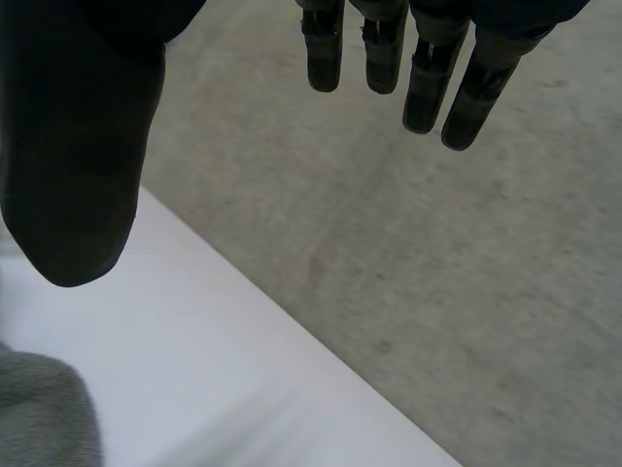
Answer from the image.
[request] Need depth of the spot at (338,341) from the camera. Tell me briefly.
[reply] Maybe 0.708 meters.
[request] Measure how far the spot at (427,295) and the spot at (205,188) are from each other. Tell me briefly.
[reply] Straight line: 0.506 meters.
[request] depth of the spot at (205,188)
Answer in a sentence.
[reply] The depth is 0.835 meters.
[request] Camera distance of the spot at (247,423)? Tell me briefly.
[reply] About 0.432 meters.
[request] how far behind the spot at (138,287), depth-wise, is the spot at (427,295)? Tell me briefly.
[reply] 0.104 meters behind.
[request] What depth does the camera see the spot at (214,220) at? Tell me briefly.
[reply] 0.825 meters.
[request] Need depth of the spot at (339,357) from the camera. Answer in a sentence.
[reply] The camera is 0.705 meters from the spot at (339,357).
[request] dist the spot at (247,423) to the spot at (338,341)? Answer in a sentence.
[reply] I'd say 0.304 meters.
